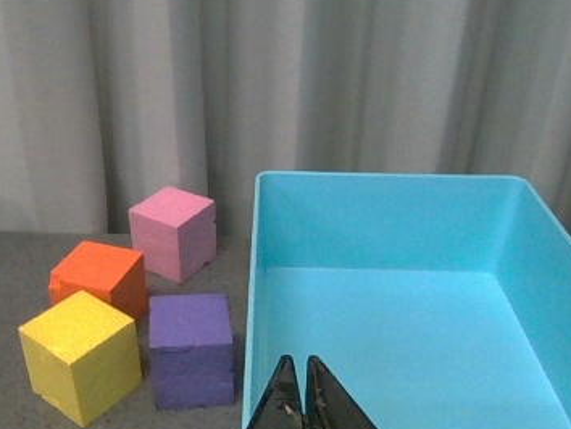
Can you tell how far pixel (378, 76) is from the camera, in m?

about 0.665 meters

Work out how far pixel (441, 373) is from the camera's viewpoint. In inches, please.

about 20.0 inches

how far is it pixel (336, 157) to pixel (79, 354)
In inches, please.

about 14.9 inches

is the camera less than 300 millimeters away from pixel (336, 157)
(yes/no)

no

